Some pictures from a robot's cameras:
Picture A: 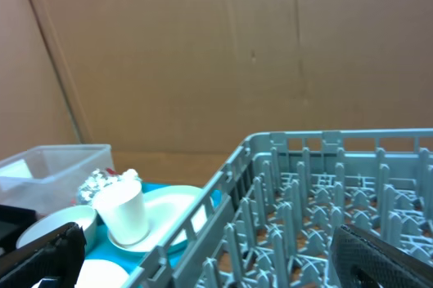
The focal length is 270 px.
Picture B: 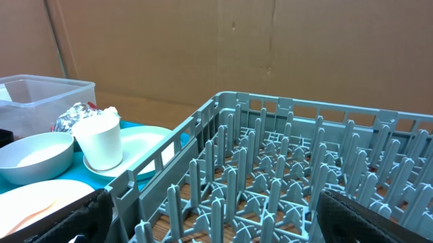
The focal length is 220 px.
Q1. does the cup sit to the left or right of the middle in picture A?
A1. Left.

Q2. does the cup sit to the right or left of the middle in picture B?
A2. Left.

